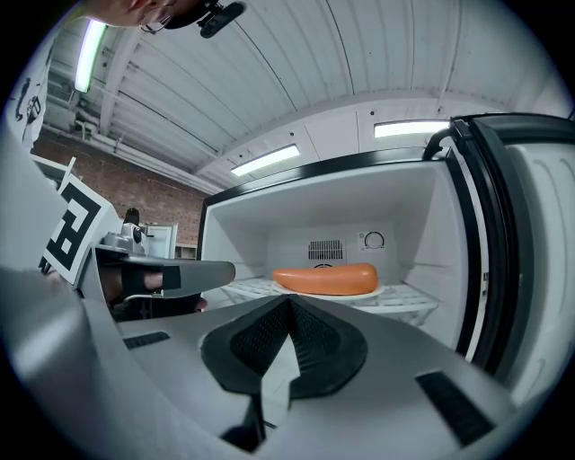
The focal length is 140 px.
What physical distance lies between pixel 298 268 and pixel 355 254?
0.149m

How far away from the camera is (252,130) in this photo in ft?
5.485

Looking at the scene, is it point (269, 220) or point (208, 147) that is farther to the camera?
point (208, 147)

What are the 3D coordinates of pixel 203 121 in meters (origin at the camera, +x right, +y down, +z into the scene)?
(-1.195, -1.487, 1.387)

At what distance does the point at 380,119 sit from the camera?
1.340 metres

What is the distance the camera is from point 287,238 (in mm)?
382

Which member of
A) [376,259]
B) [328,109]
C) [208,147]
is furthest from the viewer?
[208,147]

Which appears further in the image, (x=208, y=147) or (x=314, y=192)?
(x=208, y=147)

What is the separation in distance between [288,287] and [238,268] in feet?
0.478

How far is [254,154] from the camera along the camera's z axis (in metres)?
2.144

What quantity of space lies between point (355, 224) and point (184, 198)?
3428mm

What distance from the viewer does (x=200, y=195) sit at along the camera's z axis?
9.278 ft

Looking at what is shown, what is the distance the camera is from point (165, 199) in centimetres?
220.4

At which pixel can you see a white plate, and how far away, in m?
[358,297], 0.152 m

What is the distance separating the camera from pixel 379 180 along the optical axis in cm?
13.5

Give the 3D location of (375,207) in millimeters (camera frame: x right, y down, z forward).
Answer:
(144, -37, 206)

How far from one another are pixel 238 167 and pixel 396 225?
7.317 feet

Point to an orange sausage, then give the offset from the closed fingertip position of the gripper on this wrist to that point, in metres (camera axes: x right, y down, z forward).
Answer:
(324, 278), offset (0.056, 0.017, 0.074)

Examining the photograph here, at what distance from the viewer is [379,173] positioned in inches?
4.95
